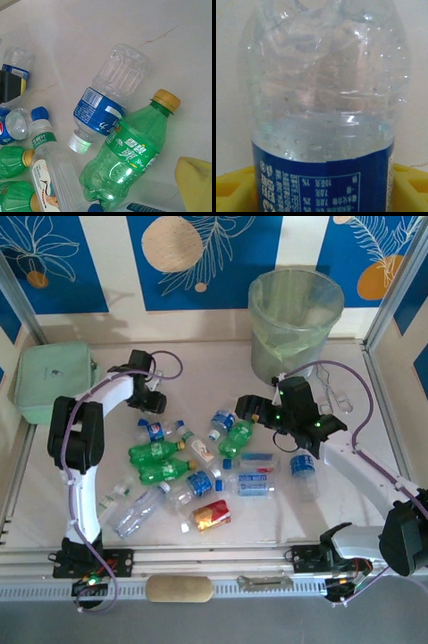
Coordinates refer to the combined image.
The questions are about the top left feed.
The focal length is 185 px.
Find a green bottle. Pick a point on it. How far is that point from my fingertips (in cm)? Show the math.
Where the fingertips would meet: at (85, 165), depth ≈ 9.4 cm
Green bottle: at (132, 165), depth ≈ 20.0 cm
Forward = object depth − fingertip depth = 20.0 − 9.4 = 10.6 cm
Right of the fingertips ≈ 5.4 cm
Down from the fingertips ≈ 3.8 cm
Straight-line distance = √(forward² + right² + down²) = √(10.6² + 5.4² + 3.8²) = 12.5 cm
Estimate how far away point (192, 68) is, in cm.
24.1
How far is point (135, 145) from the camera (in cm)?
19.9
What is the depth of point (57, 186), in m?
0.242
